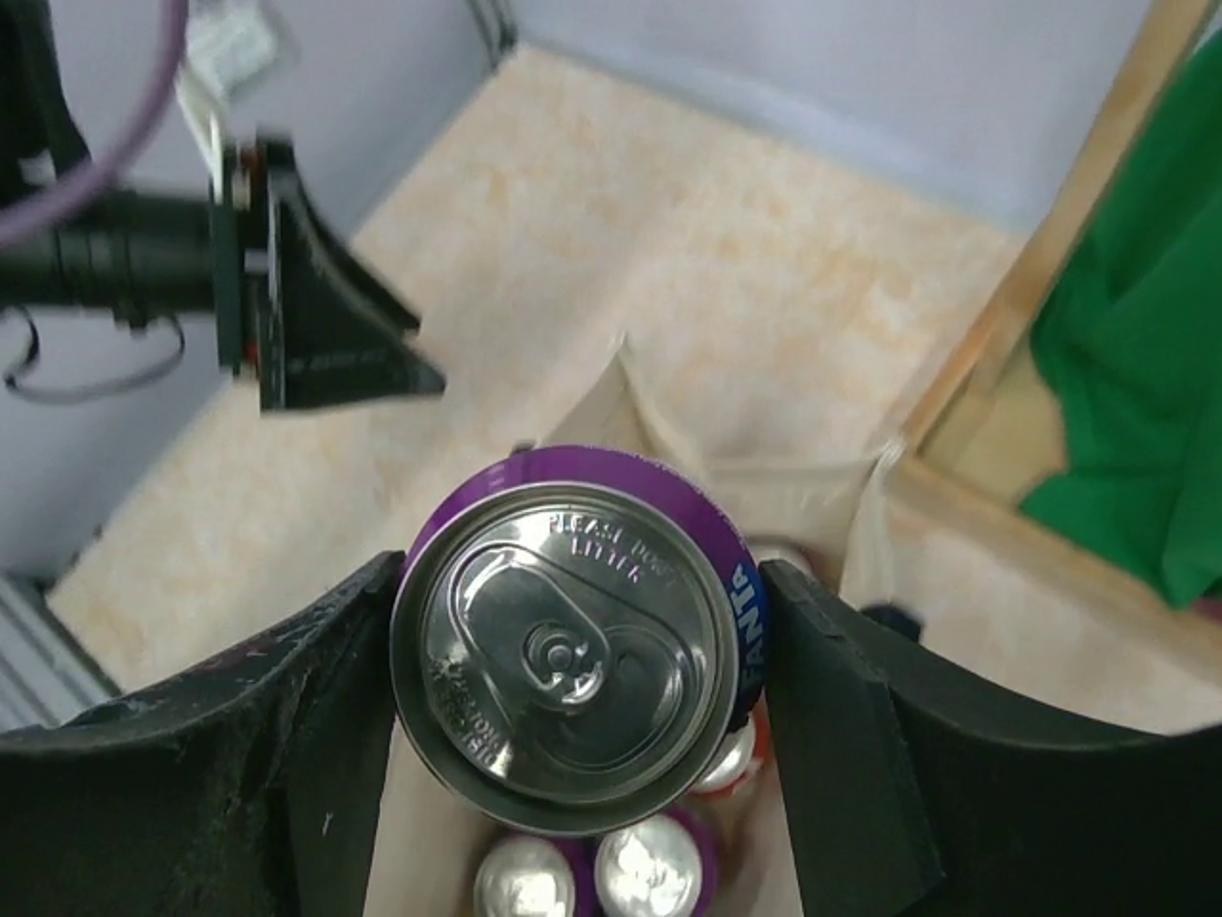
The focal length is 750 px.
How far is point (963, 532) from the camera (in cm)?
49.8
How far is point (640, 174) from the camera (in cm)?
67.4
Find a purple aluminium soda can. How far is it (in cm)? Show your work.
Pixel: (579, 625)
Edge pixels: (448, 786), (695, 490)
Apparent size = √((695 - 448)² + (786 - 490)²) = 386 px
Actual size ≈ 6.0 cm
Depth = focal length · actual size / apparent size = 750 · 6.0 / 386 = 11.7 cm
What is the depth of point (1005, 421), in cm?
52.4
